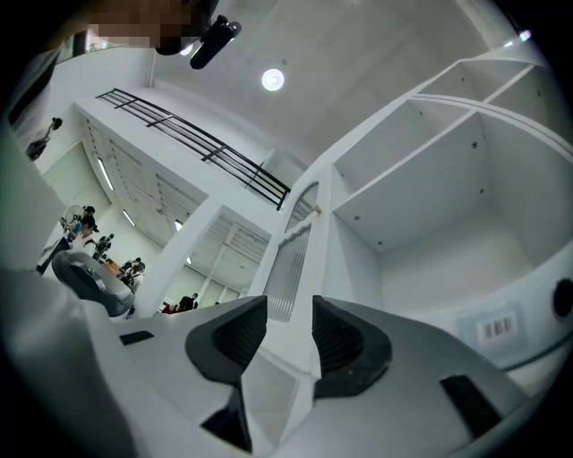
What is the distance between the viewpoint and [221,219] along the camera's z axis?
225.9cm

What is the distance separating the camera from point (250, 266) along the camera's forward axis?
11.640 feet

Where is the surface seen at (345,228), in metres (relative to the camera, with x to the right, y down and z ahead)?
(0.148, -0.005, 0.326)

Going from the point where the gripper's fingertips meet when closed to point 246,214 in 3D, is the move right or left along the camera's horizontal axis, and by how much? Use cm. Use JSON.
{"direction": "left", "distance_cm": 53.9}

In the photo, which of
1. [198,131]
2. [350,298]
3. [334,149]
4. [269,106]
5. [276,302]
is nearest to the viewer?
[350,298]

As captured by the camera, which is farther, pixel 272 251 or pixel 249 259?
pixel 249 259

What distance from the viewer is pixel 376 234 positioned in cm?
33.7

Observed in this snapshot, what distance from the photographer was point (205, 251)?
11.485 ft

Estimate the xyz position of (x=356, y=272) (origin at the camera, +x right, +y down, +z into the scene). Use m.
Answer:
(0.157, 0.094, 0.276)

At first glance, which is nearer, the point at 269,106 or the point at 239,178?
the point at 239,178

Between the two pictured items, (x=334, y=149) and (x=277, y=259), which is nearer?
(x=277, y=259)

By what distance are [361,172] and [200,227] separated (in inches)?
61.41

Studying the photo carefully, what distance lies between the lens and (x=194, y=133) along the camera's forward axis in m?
2.116

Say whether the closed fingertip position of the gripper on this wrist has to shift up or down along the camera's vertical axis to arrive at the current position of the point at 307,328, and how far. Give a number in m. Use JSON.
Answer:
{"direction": "down", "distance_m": 0.089}

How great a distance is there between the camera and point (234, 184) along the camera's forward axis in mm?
1882

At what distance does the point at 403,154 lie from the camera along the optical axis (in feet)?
1.272

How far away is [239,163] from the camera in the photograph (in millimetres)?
2374

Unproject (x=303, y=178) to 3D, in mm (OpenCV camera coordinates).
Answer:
(301, -948, 2367)

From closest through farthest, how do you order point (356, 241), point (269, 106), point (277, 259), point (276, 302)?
point (276, 302)
point (356, 241)
point (277, 259)
point (269, 106)

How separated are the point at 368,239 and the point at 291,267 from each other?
0.235m

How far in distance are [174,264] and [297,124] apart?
3930mm

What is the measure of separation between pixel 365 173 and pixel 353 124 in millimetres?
3587

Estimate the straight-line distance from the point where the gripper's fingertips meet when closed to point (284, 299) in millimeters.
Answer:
192

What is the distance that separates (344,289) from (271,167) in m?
4.107

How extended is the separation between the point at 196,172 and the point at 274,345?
2.139 m

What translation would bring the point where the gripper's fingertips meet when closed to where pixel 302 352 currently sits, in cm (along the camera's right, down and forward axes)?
(2.8, 11.4, 4.1)

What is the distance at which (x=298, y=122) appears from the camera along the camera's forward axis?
299.6 centimetres
